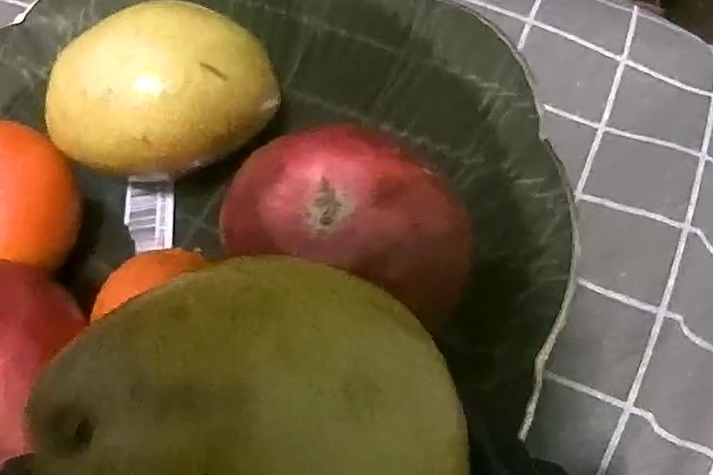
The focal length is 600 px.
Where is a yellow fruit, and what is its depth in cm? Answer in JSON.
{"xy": [163, 84], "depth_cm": 17.9}
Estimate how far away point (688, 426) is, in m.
0.142
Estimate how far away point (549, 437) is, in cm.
15.0
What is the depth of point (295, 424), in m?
0.074
